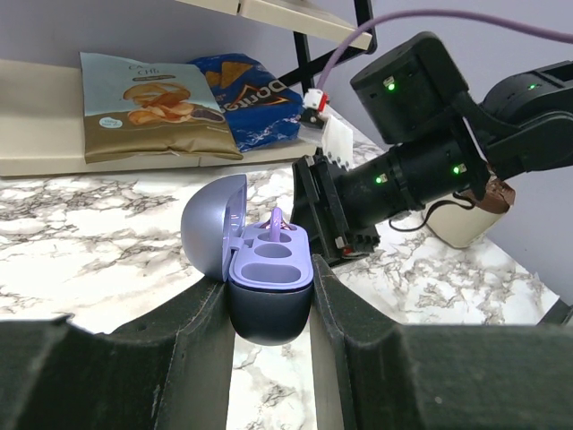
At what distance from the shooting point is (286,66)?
81.0 cm

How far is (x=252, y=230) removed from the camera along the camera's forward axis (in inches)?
5.54

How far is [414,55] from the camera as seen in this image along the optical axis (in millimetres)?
244

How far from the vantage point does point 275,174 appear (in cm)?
58.2

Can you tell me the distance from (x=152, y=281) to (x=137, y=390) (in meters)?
0.315

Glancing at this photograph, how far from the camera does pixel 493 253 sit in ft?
2.155

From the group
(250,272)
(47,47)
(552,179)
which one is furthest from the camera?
(552,179)

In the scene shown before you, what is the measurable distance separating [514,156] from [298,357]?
253 mm

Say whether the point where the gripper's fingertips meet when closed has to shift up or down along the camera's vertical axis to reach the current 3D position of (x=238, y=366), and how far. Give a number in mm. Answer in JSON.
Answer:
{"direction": "down", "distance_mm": 113}

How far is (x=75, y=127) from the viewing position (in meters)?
0.438

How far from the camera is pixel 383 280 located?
47.6 cm

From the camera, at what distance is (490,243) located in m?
0.680

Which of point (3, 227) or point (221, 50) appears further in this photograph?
point (221, 50)

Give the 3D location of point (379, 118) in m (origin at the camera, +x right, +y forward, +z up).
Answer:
(0.070, 0.273, 0.078)

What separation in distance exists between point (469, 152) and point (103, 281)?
1.110 ft

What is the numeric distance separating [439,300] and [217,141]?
0.378 metres

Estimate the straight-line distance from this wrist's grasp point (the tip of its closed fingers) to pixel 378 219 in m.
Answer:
0.190

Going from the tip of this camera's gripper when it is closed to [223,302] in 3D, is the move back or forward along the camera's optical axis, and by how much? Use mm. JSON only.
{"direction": "back", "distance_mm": 40}

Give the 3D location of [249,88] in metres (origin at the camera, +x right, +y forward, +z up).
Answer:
(-0.069, 0.612, 0.229)

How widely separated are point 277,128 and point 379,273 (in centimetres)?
27.0

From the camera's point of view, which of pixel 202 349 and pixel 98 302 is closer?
pixel 202 349

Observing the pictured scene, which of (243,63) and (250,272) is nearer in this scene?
(250,272)

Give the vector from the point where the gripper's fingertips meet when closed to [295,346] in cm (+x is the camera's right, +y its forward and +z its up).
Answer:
(1.2, 20.1, -10.8)

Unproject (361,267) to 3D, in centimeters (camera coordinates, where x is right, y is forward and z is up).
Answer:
(9.9, 48.1, -6.6)

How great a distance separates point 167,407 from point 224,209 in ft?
0.178

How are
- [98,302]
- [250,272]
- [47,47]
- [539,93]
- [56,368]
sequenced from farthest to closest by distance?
[47,47], [98,302], [539,93], [250,272], [56,368]

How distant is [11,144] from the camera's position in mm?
376
